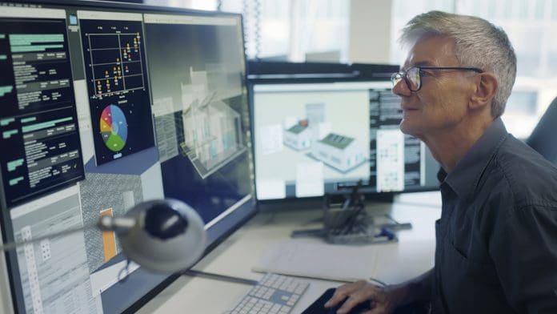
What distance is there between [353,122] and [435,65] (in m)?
0.47

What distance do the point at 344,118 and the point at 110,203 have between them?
841 mm

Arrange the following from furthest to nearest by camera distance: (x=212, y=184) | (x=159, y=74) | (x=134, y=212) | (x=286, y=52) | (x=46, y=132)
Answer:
(x=286, y=52) > (x=212, y=184) > (x=159, y=74) > (x=46, y=132) > (x=134, y=212)

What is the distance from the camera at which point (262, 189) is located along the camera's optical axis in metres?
1.58

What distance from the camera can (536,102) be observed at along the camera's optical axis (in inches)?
127

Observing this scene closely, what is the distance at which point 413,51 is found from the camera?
119 cm

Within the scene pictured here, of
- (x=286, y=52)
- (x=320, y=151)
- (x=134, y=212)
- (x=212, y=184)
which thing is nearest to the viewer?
(x=134, y=212)

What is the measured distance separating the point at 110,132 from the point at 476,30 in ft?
2.67

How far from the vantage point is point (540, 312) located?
849 millimetres

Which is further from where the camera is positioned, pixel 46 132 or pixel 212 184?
pixel 212 184

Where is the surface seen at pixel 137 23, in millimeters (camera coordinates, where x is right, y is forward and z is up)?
(-294, 1033, 277)

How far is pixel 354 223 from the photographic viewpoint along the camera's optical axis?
1589 millimetres

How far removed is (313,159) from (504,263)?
2.51ft

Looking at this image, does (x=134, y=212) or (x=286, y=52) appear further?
(x=286, y=52)

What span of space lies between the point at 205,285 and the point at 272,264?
199 millimetres

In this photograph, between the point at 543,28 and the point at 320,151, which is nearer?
the point at 320,151

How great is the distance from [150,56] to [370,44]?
1756 mm

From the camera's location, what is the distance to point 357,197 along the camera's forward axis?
5.26 ft

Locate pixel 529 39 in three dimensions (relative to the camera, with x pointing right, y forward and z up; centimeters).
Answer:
(160, 318, 75)

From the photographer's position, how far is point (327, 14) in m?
2.97

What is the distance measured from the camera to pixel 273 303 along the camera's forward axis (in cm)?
114

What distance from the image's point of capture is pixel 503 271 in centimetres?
91

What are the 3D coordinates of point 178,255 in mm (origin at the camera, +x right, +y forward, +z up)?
(-116, 572, -113)
